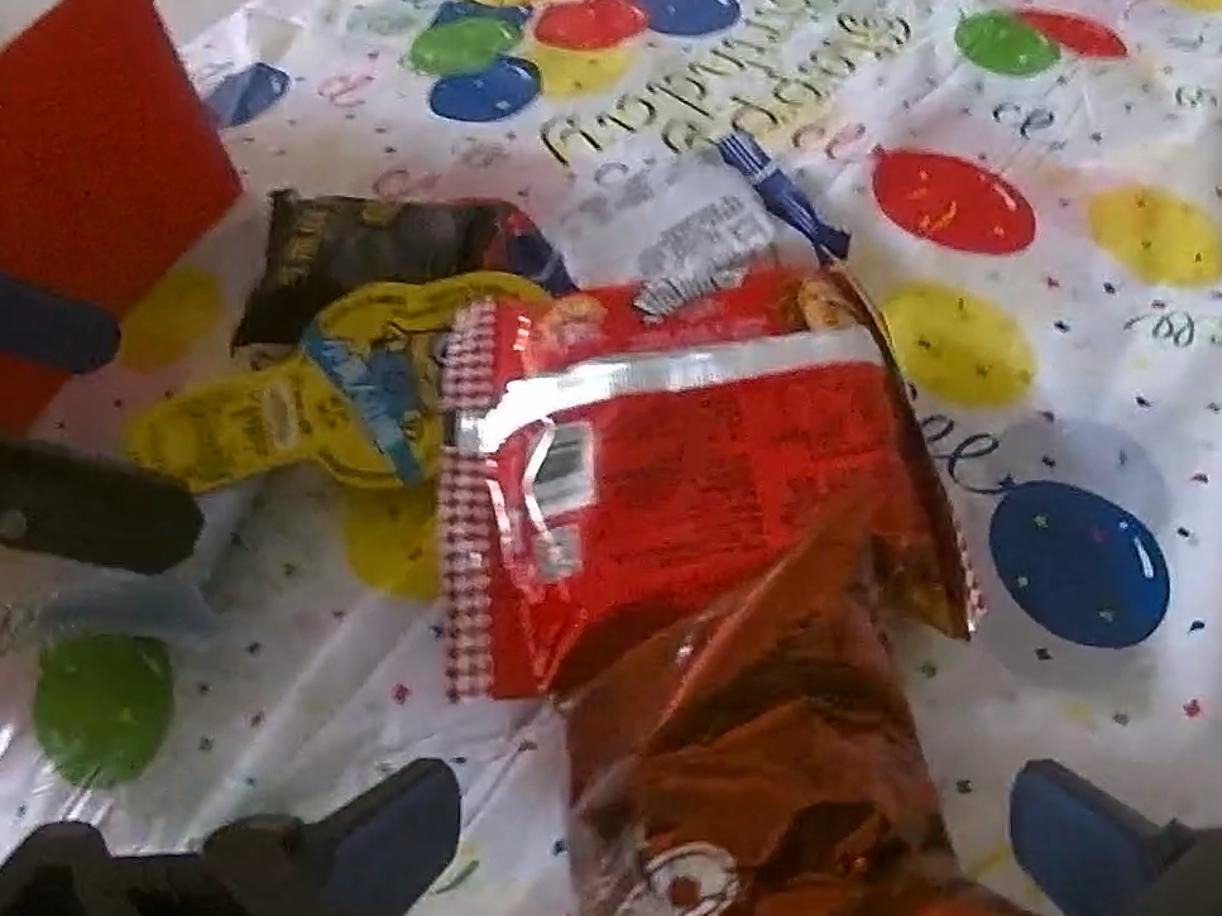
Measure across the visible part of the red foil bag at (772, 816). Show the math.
True size ≈ 5.3 cm
Opposite edges: (578, 900), (922, 753)
Size in pixels = √((922 − 578)² + (900 − 753)²) = 374 px
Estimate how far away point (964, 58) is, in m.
0.290
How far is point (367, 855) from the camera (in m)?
0.096
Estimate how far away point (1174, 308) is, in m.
0.231
